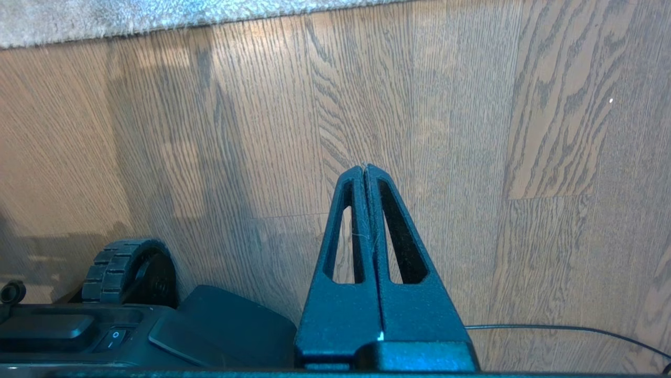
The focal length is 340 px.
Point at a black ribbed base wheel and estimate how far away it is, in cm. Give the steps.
Pixel: (131, 277)
Opposite edges: (89, 269), (175, 273)
Size in pixels = sqrt((175 - 89)^2 + (273 - 269)^2) = 86 px
Real size ≈ 12.3 cm
Depth = focal length * real size / size in pixels = 340 * 12.3 / 86 = 48.6 cm
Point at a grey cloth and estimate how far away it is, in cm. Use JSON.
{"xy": [38, 21], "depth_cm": 39.9}
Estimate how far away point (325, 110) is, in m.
0.440
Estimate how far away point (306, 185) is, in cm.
48.7
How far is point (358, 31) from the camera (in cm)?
39.9
